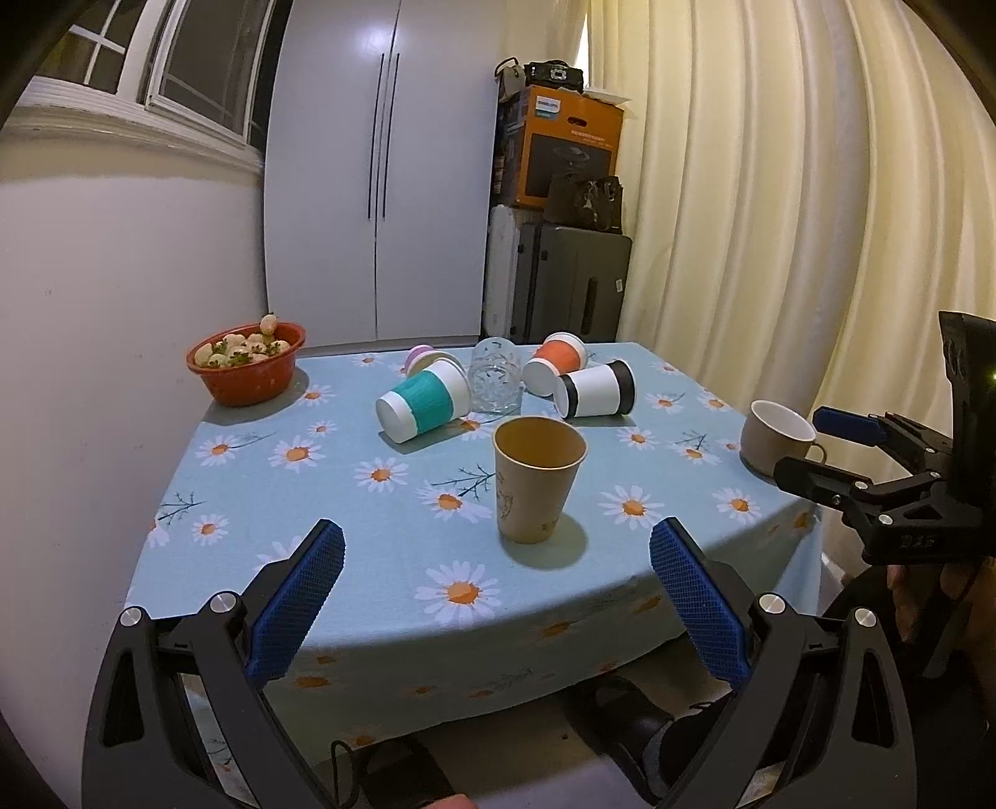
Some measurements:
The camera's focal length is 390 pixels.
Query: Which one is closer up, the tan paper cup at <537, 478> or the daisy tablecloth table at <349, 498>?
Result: That would be the tan paper cup.
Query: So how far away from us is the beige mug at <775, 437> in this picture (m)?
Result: 0.363 metres.
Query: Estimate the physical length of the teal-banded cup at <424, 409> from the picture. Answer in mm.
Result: close to 105 millimetres
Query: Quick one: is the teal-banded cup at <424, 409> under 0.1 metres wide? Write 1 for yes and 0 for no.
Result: 1
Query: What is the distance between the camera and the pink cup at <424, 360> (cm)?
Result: I'd say 44.6 centimetres.
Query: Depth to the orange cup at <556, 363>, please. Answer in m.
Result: The depth is 0.515 metres.
